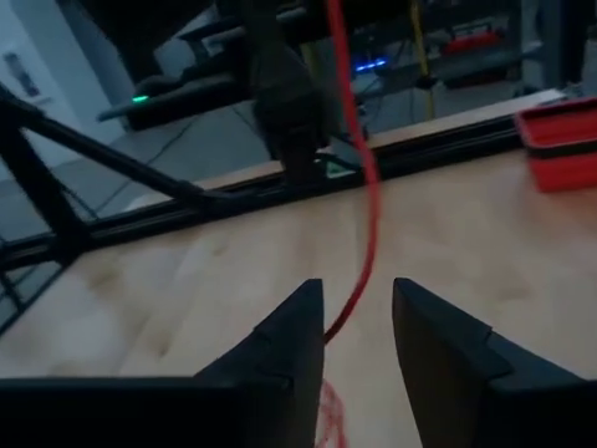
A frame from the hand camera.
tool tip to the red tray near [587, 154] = 35 centimetres
